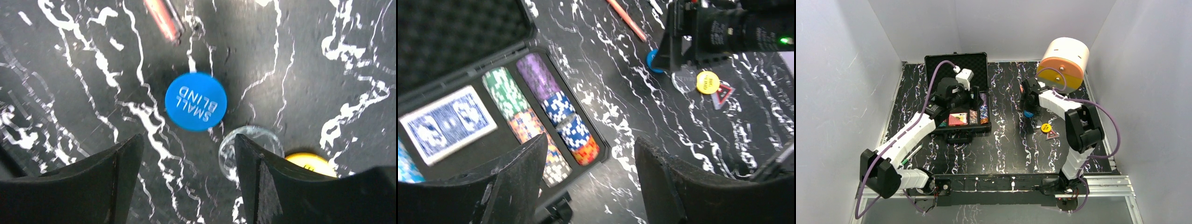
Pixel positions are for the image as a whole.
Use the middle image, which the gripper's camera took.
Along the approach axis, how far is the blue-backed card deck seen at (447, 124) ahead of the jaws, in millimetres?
71
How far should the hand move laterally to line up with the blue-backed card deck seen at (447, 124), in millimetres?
182 to the left
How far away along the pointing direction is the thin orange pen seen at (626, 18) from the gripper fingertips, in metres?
0.334
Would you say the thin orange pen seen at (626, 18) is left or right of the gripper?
right
